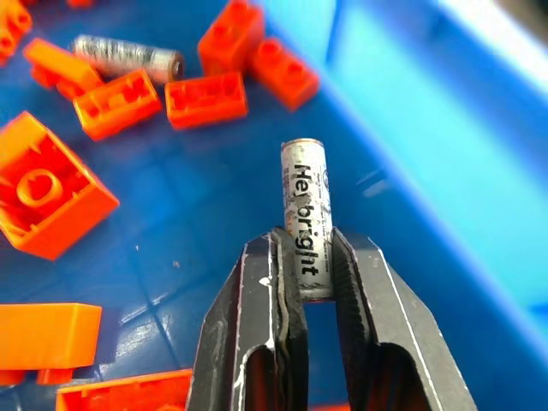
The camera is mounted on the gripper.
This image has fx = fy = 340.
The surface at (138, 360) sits 4.7 in from the camera.
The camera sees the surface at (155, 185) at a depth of 5.6 in.
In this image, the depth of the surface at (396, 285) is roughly 2.7 in.
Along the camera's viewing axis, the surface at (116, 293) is 5.1 in out.
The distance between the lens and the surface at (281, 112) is 5.7 in.
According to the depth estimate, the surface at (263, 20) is 5.8 in from the camera.
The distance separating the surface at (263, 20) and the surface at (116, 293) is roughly 5.1 in.
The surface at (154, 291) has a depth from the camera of 5.1 in.
